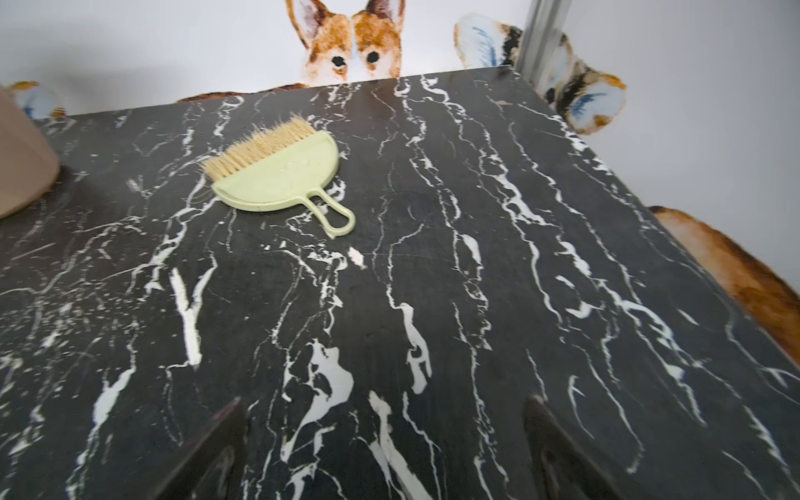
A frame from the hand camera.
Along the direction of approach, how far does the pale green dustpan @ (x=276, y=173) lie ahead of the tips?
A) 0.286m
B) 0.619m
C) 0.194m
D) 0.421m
C
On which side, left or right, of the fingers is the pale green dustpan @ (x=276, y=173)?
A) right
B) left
B
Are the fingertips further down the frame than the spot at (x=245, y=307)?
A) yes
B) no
A
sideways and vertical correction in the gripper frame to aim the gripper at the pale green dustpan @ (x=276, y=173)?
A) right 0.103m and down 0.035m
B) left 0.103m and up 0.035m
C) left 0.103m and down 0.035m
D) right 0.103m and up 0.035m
B
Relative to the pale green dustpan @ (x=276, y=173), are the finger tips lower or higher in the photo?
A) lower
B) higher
A
